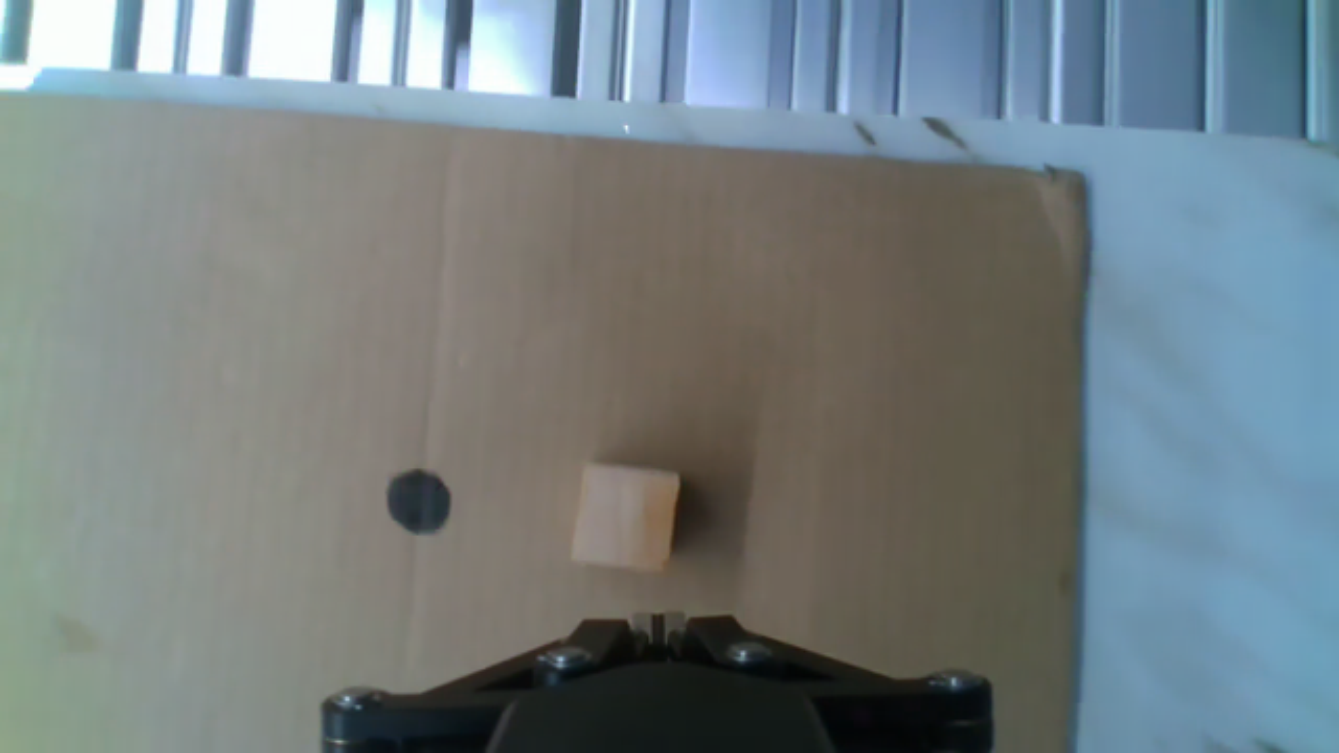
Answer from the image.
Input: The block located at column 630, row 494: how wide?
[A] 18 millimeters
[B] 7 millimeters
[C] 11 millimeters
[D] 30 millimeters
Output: [D]
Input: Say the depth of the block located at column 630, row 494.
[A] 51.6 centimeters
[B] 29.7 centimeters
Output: [B]
